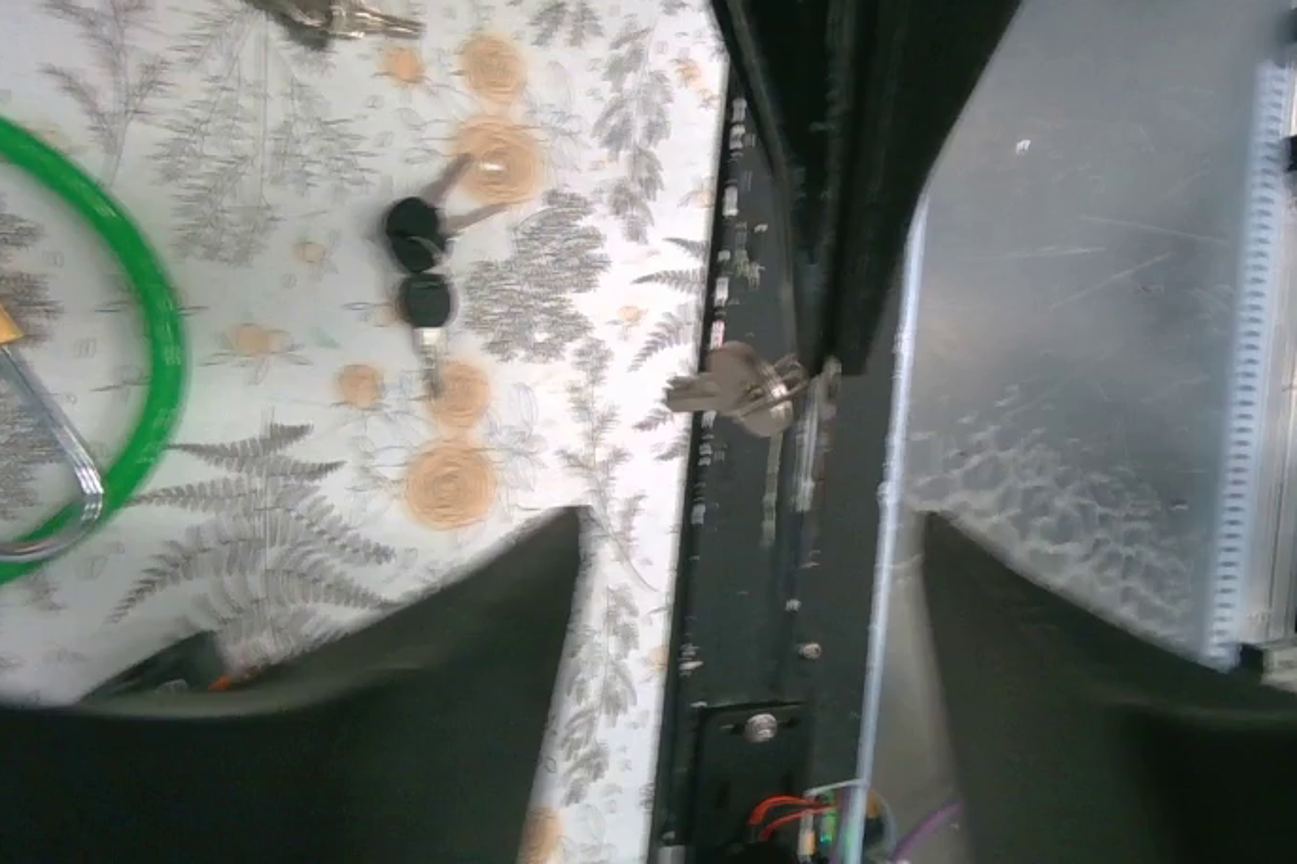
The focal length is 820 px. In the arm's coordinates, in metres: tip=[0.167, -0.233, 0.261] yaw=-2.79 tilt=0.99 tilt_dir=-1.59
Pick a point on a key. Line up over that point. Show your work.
Key: at (422, 292)
Where the gripper would land: (491, 467)
Gap right in the image ≈ -0.032 m
Gap up in the image ≈ 0.077 m
Image right, in the arm's axes = (cos(yaw), sin(yaw)) = (cos(-2.79), sin(-2.79)) = (-0.939, -0.344)
Image up, in the arm's axes = (-sin(yaw), cos(yaw)) = (0.344, -0.939)
Move = gap right × image right + gap up × image up = -0.032 × (-0.939, -0.344) + 0.077 × (0.344, -0.939) = (0.057, -0.061) m
Target = tip + move = (0.167, -0.233) + (0.057, -0.061) = (0.224, -0.294) m
Distance to move = √(0.057² + (-0.061)²) = 0.083 m
Lined up before the move (within 0.02 m)? 0.083 ≥ 0.02, so no
